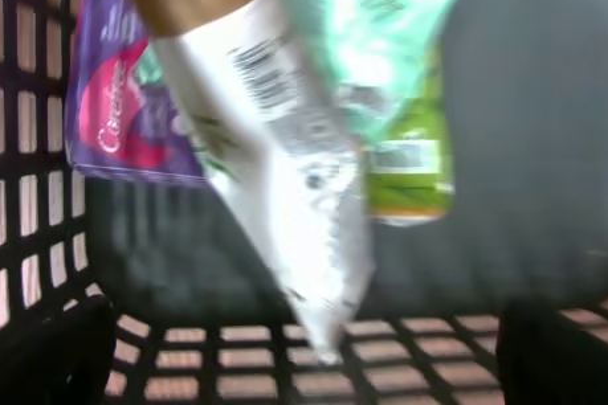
How far forward until the jaws are level with the purple pack seen at [127, 142]? (in inches)
Answer:
4.4
Test item: indicate whether the purple pack seen at [127, 142] is located left or right of the gripper.
Answer:
left
